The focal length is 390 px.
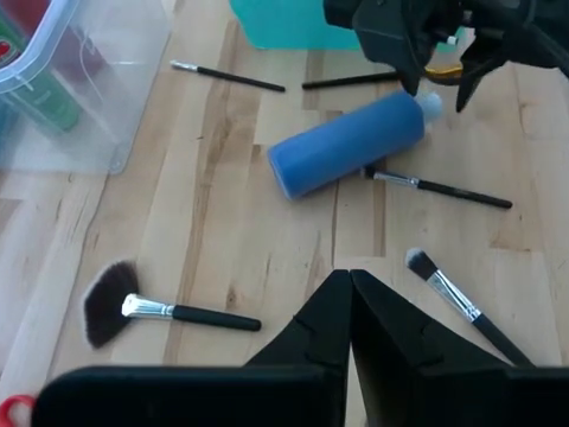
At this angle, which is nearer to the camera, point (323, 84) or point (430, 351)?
point (430, 351)

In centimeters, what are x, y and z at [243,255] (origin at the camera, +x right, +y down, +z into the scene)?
(-3.5, 3.7, 34.0)

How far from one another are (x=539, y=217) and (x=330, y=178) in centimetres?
18.6

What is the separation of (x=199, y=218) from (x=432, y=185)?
0.703ft

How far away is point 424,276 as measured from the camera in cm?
30.6

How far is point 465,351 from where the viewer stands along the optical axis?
60 mm

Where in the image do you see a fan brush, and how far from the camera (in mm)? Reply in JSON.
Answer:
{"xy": [158, 308], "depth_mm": 322}

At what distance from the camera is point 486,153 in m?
0.348

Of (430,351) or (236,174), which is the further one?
(236,174)

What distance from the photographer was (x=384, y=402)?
7.0 centimetres

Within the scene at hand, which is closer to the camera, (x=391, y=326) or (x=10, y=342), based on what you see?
(x=391, y=326)

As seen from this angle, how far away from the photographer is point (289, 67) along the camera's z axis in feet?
1.397

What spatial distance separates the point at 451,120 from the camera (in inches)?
14.50

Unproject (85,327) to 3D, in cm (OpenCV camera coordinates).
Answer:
(-16.3, 9.5, 32.8)

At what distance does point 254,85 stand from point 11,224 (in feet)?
0.904

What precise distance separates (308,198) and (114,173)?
19.7cm

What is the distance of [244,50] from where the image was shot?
1.461ft

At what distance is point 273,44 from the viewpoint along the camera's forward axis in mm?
436
